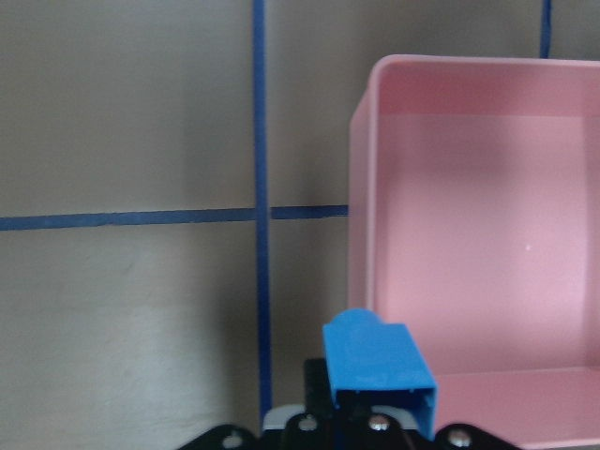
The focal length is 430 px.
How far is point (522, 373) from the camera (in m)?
0.38
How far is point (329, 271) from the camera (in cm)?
36.6
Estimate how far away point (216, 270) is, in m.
0.36
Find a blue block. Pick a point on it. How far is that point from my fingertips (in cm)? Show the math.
Where the fingertips would meet: pixel (336, 382), depth: about 16.0 cm
Blue block: pixel (376, 361), depth: about 13.0 cm
Ahead = object depth - fingertip depth = 13.0 - 16.0 = -3.0 cm
Right of the fingertips: about 1.0 cm
Down from the fingertips: about -1.7 cm
Straight-line distance = sqrt(ahead^2 + right^2 + down^2) = sqrt((-3.0)^2 + 1.0^2 + (-1.7)^2) = 3.6 cm
